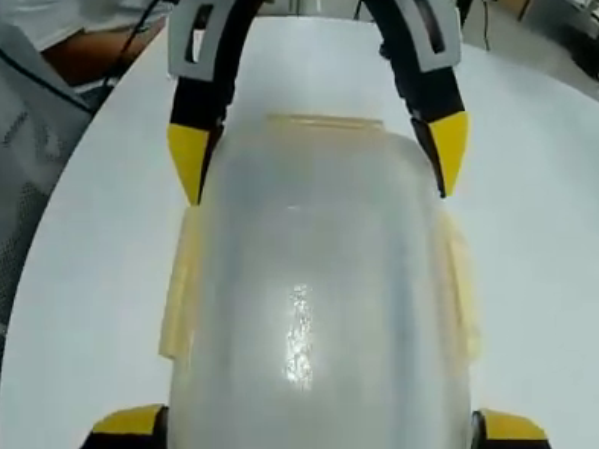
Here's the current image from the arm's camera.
(1) Tell me if pixel column 490, row 359 is beyond 7 cm from the camera.
Options: Yes | No
Solution: Yes
(2) Depth estimate for pixel column 413, row 125, please.
Options: 9 cm | 23 cm | 15 cm | 6 cm
Solution: 15 cm
(3) Pixel column 576, row 127 — depth?
Options: 69 cm | 16 cm | 33 cm | 8 cm
Solution: 33 cm
(4) So how far away from us is pixel column 392, row 221 in this picture?
Options: 43 cm | 17 cm | 27 cm
Solution: 17 cm
(5) Range to pixel column 140, row 60?
Options: 68 cm | 17 cm | 34 cm
Solution: 34 cm
(6) What's the depth to pixel column 200, row 58?
Options: 7 cm | 4 cm | 13 cm
Solution: 13 cm
(7) please estimate depth for pixel column 567, row 401
Options: 15 cm | 3 cm | 7 cm | 1 cm
Solution: 15 cm
